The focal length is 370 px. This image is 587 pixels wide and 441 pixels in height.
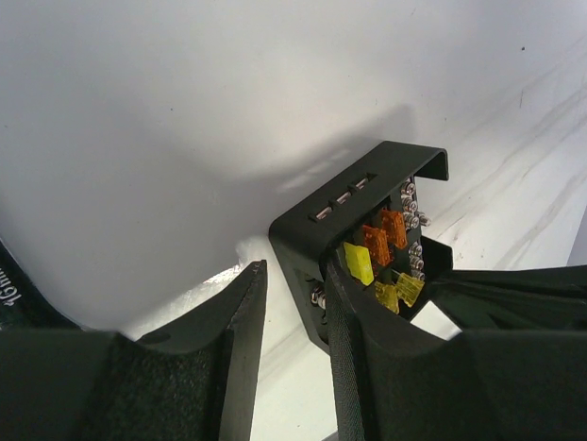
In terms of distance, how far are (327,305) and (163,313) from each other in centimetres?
6.0

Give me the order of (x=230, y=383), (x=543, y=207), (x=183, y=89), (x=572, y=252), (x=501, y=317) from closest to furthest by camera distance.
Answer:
(x=230, y=383), (x=183, y=89), (x=501, y=317), (x=543, y=207), (x=572, y=252)

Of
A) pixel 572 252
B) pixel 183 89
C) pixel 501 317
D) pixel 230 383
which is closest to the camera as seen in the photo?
pixel 230 383

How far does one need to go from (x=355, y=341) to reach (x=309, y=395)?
0.16 metres

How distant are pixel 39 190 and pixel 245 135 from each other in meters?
0.07

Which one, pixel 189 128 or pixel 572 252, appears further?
pixel 572 252

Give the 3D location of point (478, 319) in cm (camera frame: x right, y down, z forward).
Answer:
(8.6, 4.6, 17.0)

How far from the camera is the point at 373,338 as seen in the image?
0.07 meters

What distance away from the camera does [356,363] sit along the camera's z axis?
65 mm

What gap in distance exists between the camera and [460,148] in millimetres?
234

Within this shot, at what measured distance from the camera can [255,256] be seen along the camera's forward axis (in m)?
0.15

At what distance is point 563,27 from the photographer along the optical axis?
27.8 centimetres

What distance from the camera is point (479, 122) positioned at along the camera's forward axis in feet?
0.79

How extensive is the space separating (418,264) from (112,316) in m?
0.14

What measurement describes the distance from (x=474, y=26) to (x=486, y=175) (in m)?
0.11

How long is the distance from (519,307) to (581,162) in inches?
14.33

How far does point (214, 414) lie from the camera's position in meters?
0.06

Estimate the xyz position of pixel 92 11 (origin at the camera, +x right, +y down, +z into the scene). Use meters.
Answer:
(-0.053, -0.054, 0.096)

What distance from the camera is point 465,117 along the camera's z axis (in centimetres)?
22.6

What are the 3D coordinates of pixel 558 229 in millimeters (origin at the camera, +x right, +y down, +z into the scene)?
(318, 11, 438)

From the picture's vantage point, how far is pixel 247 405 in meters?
0.09

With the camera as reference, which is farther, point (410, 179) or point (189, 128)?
point (410, 179)
